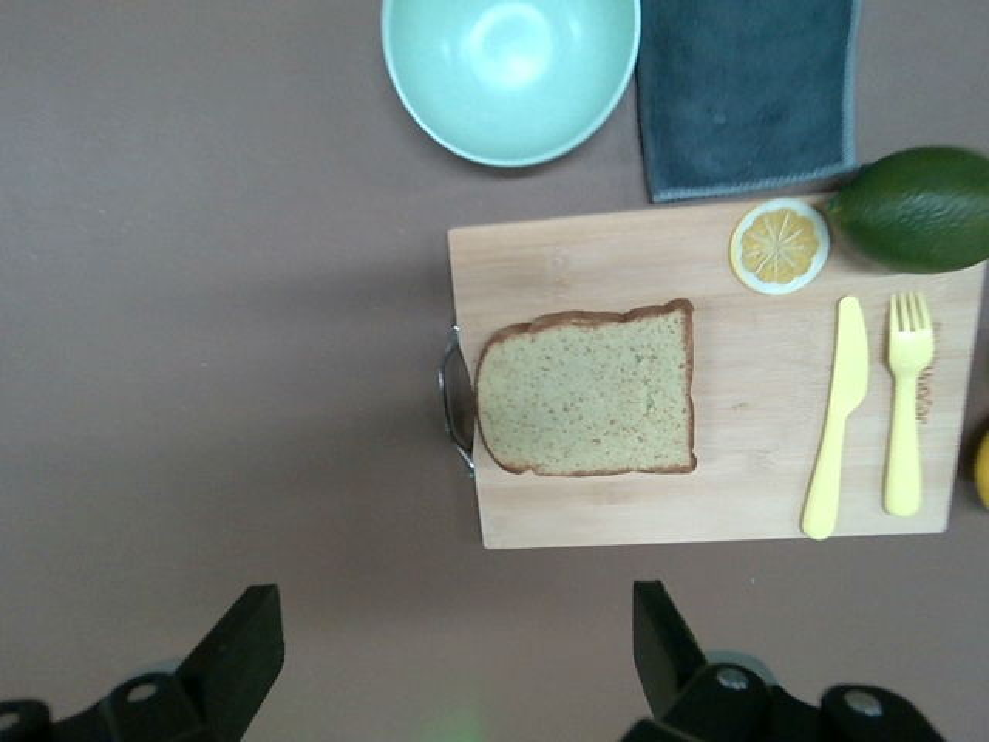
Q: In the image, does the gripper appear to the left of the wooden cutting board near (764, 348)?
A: yes
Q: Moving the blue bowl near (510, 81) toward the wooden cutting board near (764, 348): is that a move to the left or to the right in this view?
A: right
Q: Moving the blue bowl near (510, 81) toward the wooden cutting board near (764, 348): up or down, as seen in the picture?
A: down
